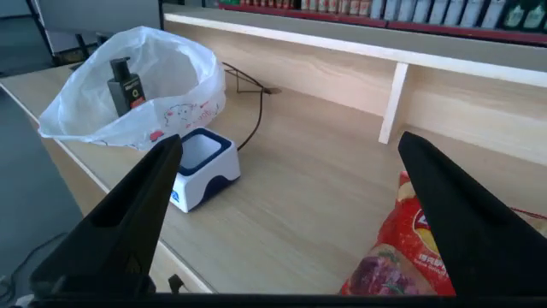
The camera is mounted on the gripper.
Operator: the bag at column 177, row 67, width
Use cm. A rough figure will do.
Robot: My estimate is 31 centimetres.
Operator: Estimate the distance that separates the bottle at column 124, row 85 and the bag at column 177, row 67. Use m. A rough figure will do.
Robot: It comes to 0.13 metres.
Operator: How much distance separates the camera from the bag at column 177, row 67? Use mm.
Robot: Depth: 651 millimetres.
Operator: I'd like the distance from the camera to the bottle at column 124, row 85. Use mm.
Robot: Roughly 567 millimetres.
